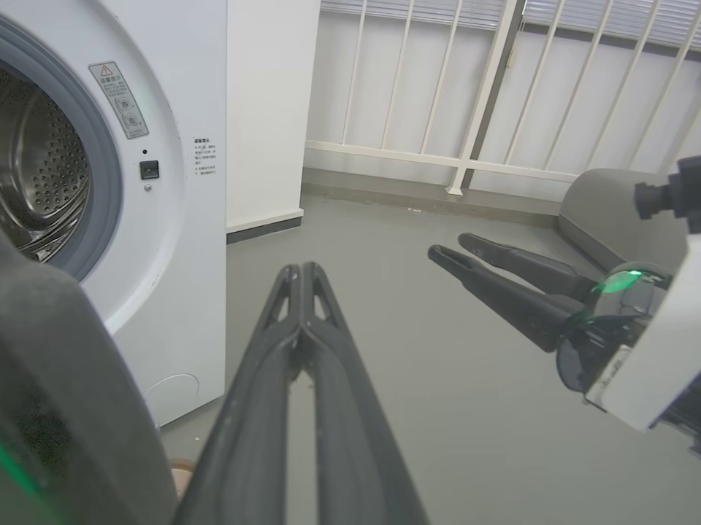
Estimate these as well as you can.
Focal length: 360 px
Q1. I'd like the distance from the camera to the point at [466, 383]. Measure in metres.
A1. 0.87 meters

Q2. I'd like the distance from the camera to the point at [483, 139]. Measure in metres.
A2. 1.82 meters

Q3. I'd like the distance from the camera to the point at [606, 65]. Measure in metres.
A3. 1.59 meters

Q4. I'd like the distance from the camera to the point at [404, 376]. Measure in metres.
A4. 0.85 meters

